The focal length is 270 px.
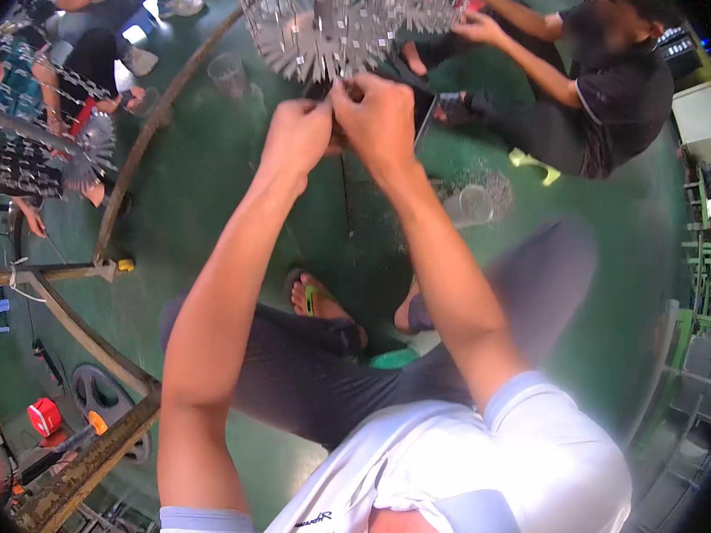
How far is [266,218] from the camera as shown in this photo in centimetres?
22.9

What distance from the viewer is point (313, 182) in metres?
0.740

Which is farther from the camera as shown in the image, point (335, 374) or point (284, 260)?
point (284, 260)

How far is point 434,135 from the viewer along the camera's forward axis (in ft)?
2.547

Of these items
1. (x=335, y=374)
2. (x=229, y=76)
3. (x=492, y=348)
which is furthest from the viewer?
(x=229, y=76)

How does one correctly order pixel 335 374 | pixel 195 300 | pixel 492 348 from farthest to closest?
pixel 335 374 > pixel 492 348 > pixel 195 300

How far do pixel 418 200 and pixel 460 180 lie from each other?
0.593 meters

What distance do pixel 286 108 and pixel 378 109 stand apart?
9.4cm

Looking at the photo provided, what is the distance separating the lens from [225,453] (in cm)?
20.5

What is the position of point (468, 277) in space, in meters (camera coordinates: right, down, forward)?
(0.128, 0.012, 0.291)

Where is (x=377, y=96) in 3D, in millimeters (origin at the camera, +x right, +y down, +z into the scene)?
(23, -167, 231)

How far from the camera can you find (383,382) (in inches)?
17.97

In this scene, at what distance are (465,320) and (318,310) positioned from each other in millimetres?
453

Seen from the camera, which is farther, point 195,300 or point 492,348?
point 492,348

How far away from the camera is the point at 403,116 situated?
24.2 centimetres

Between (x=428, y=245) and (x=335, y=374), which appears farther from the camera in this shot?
(x=335, y=374)

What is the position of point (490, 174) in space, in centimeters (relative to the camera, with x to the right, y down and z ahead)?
(44.9, -30.1, 78.7)

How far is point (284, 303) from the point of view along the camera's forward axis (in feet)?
2.305

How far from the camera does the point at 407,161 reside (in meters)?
0.273

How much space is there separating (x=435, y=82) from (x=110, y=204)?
1.042 m

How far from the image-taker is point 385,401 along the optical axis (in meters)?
0.426

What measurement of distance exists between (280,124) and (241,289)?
0.164 m

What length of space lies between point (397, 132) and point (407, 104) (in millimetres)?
34
